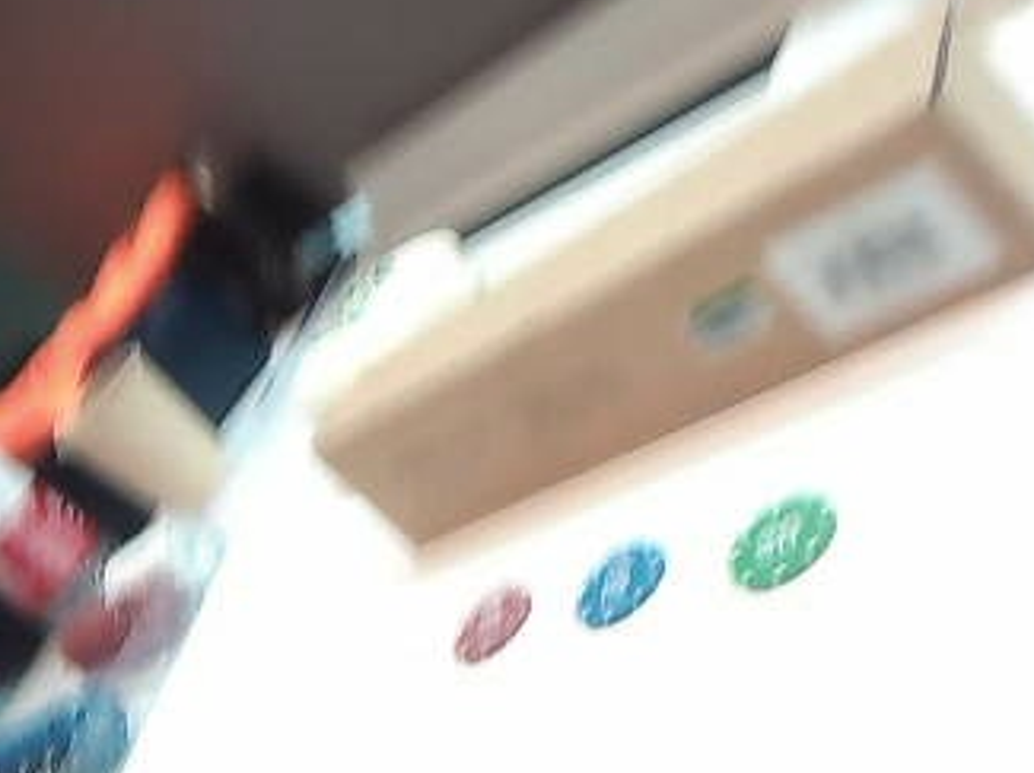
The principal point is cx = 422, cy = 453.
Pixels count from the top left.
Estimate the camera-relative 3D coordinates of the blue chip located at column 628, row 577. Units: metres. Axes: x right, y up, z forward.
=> (0.068, -0.041, 0.477)
